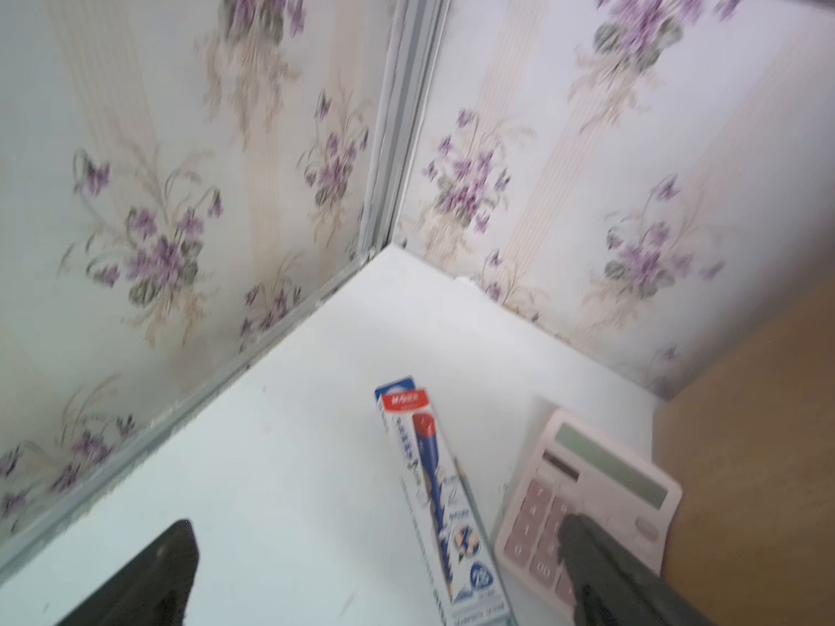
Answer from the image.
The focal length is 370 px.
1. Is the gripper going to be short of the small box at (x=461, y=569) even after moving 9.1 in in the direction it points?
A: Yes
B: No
B
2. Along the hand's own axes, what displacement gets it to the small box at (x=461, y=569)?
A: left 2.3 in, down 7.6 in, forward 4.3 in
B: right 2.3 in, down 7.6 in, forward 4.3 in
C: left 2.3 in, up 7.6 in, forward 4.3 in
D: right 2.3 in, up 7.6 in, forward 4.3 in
B
